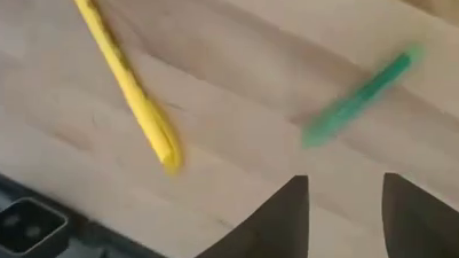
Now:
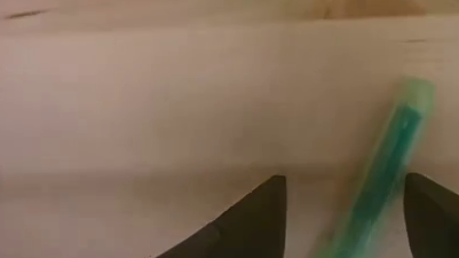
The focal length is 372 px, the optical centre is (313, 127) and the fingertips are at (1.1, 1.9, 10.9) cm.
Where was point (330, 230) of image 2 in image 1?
[342, 96]
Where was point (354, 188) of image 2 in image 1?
[363, 81]
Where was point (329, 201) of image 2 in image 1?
[348, 82]
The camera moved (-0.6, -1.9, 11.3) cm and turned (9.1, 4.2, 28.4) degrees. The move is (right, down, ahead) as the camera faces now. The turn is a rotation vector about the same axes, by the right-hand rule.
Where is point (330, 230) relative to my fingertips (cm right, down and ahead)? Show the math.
Same point in image 1: (342, 96)
Lens distortion: small
Corrected for the turn = (342, 96) rotated by (-9.1, -4.2, -28.4) degrees = (312, 149)
Parallax in y = 149 − 230 = -81 px
Pixels from centre = 149 − 127 = 22 px
Depth = (focal length × move down − pixels from centre × move ahead) / parallax = (372 × (-1.9) − 22 × 11.3) / (-81) = (-706.8 − 248.6) / (-81) = -955.4 / (-81) = 11.8 cm
Right of the camera = (x − centre x) × depth / focal length = (330 − 313) × 11.8 / 372 = 0.5 cm
Down from the camera = (y − centre y) × depth / focal length = (230 − 127) × 11.8 / 372 = 3.3 cm
From the fingertips = (right, down, depth) − fingertips = (0.5, 3.3, 11.8) − (1.1, 1.9, 10.9) = (-0.6, 1.4, 0.9) cm
Between the fingers? maybe
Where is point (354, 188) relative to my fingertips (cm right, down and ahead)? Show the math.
Same point in image 1: (363, 81)
Lens distortion: small
Corrected for the turn = (363, 81) rotated by (-9.1, -4.2, -28.4) degrees = (323, 127)
Parallax in y = 127 − 188 = -61 px
Pixels from centre = 127 − 127 = 0 px
Depth = (focal length × move down − pixels from centre × move ahead) / parallax = (372 × (-1.9) − 0 × 11.3) / (-61) = (-706.8 − 0) / (-61) = -706.8 / (-61) = 11.6 cm
Right of the camera = (x − centre x) × depth / focal length = (354 − 313) × 11.6 / 372 = 1.3 cm
Down from the camera = (y − centre y) × depth / focal length = (188 − 127) × 11.6 / 372 = 1.9 cm
From the fingertips = (right, down, depth) − fingertips = (1.3, 1.9, 11.6) − (1.1, 1.9, 10.9) = (0.2, 0.0, 0.7) cm
Between the fingers? maybe
